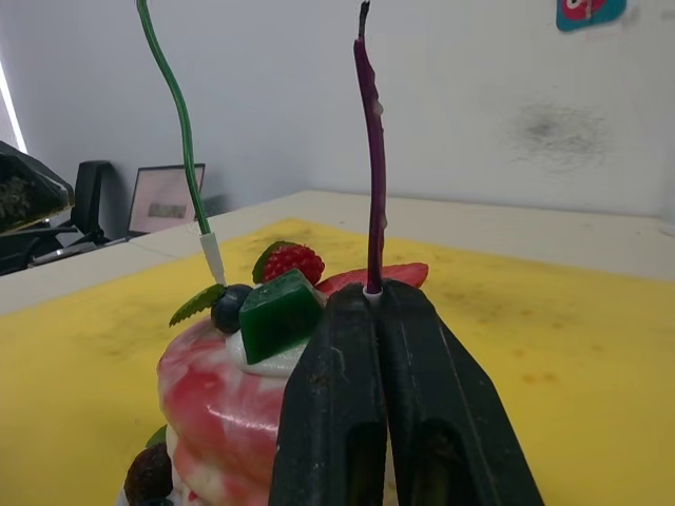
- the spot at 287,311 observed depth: 0.112 m
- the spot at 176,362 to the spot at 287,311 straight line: 0.042 m
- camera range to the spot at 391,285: 0.098 m
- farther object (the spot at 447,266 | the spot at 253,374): the spot at 447,266
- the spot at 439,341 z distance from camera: 0.072 m
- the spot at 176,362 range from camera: 0.125 m
